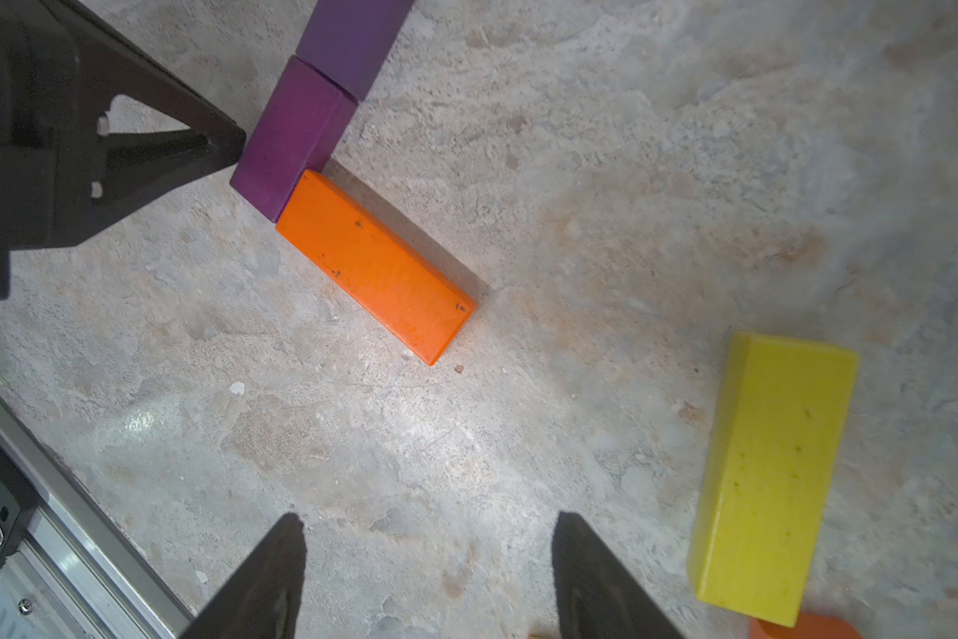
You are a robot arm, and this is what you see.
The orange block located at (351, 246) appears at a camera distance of 172 mm.
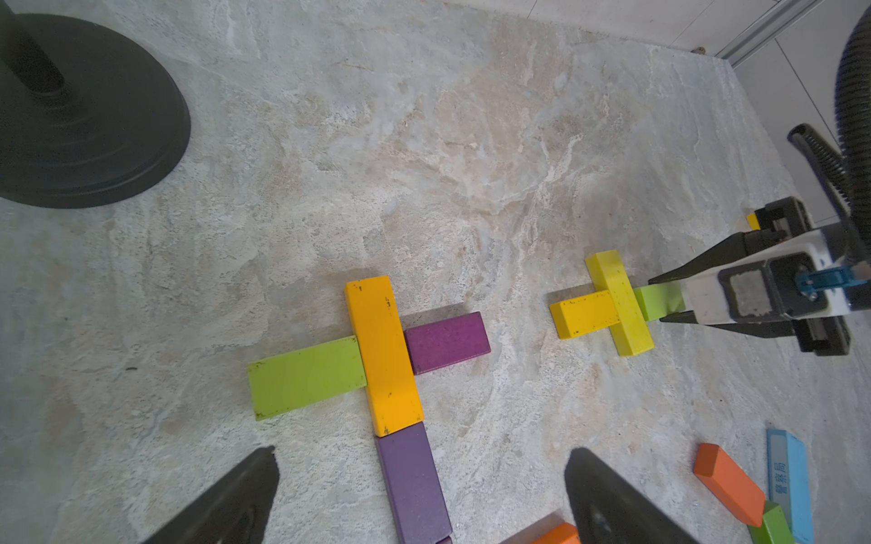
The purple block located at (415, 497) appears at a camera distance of 171 mm.
